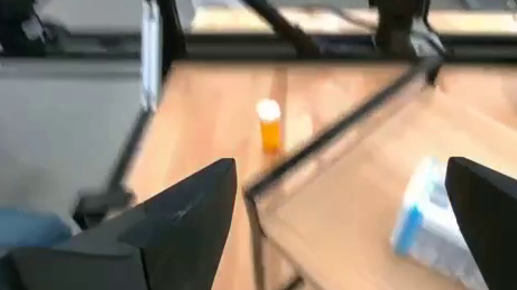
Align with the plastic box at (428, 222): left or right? Right.
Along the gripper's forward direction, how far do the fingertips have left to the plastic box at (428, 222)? 6 centimeters.
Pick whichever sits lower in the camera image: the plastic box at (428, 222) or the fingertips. The plastic box at (428, 222).
